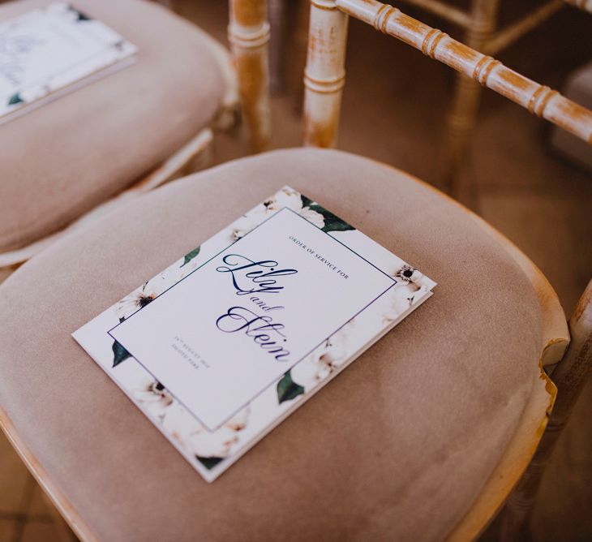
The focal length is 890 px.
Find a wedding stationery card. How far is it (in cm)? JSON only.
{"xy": [250, 325], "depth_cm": 59.0}
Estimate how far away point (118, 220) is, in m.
0.67
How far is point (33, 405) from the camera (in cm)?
57.4
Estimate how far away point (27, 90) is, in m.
0.75
